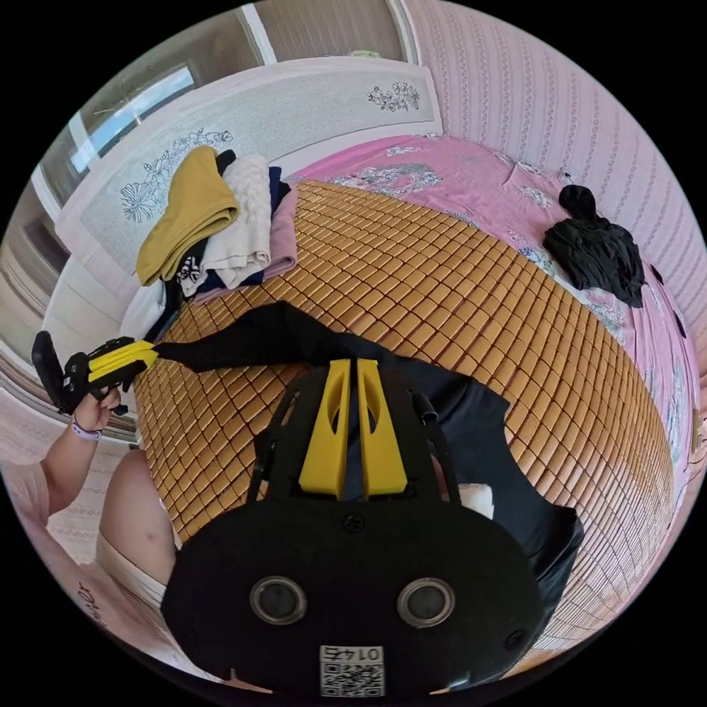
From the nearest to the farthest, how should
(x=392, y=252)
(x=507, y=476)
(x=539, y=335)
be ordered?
1. (x=507, y=476)
2. (x=539, y=335)
3. (x=392, y=252)

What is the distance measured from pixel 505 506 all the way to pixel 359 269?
0.407 m

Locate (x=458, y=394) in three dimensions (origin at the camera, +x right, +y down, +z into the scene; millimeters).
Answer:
(121, 38, 222)

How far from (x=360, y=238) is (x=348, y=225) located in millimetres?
63

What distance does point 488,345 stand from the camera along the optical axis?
252 mm

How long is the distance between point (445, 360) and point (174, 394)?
484mm

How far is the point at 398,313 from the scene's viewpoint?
290 millimetres

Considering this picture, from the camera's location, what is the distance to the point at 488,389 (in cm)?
22.3

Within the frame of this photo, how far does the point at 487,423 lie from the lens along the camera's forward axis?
0.213 meters

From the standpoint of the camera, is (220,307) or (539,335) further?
(220,307)

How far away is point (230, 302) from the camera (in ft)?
1.230

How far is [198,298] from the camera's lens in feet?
1.199

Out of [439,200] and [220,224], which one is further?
[439,200]

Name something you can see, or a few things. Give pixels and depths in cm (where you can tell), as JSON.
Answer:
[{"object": "bamboo mat", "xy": [456, 294], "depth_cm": 28.8}, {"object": "pink sheet", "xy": [471, 169]}]

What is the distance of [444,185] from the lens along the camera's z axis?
0.431 meters

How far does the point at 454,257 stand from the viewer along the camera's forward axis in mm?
319

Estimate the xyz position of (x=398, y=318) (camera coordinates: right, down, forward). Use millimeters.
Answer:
(63, -61, 287)

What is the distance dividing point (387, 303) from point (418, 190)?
16.39 inches
